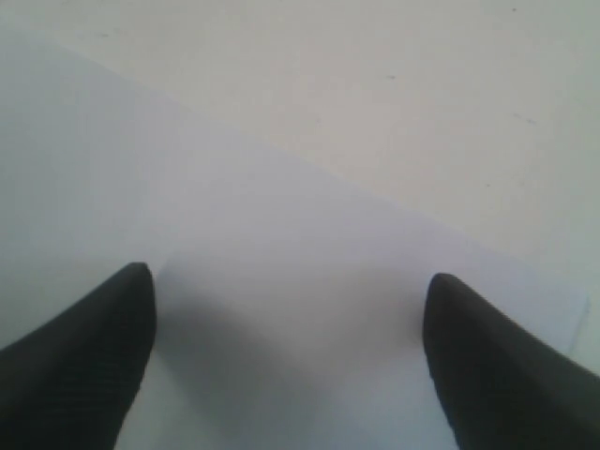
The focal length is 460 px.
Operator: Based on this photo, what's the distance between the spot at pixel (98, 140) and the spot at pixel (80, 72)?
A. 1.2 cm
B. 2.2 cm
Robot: B
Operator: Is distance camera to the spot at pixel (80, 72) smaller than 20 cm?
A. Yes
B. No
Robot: A
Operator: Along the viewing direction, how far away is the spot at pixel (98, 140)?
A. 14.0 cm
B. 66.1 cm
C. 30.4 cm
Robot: A
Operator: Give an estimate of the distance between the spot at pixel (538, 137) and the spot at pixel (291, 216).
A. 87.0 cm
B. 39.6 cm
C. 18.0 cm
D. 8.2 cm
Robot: D
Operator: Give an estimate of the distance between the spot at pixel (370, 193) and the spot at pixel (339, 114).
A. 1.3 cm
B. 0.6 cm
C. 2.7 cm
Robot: C
